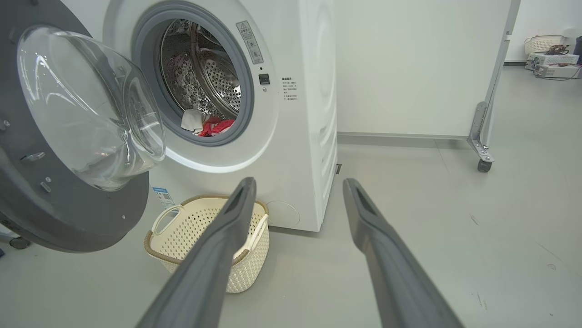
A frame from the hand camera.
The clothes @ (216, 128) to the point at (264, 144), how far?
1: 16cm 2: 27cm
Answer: 1: 16cm
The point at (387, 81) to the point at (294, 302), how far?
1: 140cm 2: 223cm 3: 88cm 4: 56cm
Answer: 3: 88cm
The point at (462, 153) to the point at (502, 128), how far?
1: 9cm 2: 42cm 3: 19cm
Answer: 2: 42cm
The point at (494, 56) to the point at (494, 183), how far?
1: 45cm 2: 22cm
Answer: 1: 45cm
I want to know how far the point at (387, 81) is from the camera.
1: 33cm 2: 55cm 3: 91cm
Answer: 3: 91cm
